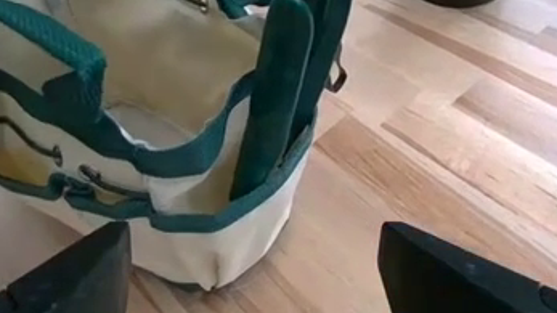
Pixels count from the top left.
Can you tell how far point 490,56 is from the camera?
0.404 m.

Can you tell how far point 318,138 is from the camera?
0.363 m.

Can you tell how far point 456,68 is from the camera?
0.398 m.

